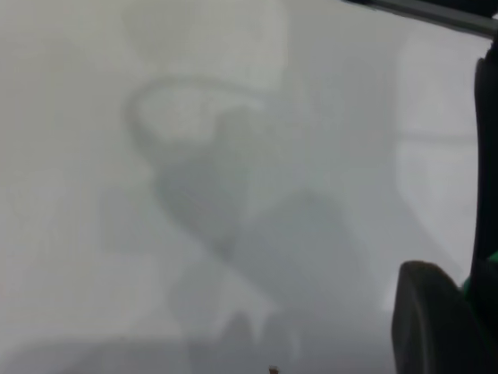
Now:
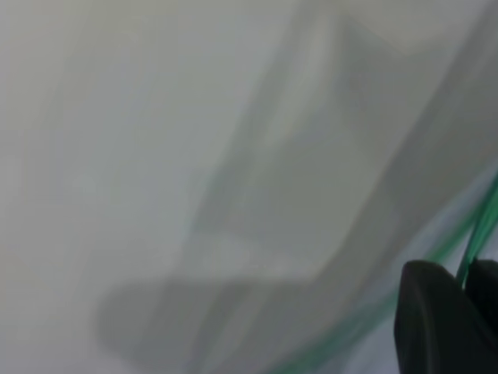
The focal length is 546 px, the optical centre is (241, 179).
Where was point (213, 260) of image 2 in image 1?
out of view
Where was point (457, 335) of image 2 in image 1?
on the gripper
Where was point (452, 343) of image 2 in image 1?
on the gripper
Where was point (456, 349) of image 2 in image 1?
on the gripper
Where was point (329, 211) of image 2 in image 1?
out of view
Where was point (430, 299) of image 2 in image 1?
on the gripper
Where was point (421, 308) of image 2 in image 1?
on the gripper
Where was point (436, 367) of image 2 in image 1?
on the gripper
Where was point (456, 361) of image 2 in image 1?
on the gripper
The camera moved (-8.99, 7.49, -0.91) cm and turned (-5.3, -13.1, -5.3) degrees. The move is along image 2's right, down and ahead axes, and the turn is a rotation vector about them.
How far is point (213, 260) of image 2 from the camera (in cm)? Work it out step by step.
In image 1: out of view, so can't triangulate
Depth ≈ 21.5 cm
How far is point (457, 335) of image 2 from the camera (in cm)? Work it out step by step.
In image 1: it moves with the camera, so can't triangulate
Depth ≈ 9.1 cm
